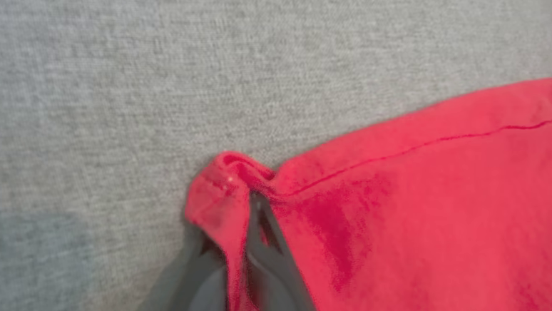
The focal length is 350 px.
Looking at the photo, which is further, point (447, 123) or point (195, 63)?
point (447, 123)

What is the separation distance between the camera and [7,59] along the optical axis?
0.069 m

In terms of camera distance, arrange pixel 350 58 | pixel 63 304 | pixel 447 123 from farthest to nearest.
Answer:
pixel 447 123, pixel 350 58, pixel 63 304

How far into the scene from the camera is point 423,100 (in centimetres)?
13.6

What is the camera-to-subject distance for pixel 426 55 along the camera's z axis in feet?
0.466

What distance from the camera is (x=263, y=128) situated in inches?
3.86

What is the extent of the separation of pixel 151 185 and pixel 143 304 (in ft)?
0.090

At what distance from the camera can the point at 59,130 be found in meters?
0.071

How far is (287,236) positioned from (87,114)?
6.0 cm

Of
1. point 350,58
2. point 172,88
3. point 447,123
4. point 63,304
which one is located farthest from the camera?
point 447,123

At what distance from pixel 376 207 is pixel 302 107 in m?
0.039

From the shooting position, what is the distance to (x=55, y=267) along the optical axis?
6.5 centimetres

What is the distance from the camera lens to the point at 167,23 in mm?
91

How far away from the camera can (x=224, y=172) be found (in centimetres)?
8.6

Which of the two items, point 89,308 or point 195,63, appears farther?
point 195,63

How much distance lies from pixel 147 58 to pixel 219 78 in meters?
0.019

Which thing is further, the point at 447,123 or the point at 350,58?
the point at 447,123

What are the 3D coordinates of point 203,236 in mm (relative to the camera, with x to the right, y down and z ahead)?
(-17, 20, 81)

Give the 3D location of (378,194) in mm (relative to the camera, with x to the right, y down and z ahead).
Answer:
(32, 13, 114)

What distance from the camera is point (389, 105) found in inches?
4.95

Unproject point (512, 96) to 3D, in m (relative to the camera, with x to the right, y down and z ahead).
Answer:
(0.103, -0.025, 0.166)

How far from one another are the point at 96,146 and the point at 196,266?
35 mm
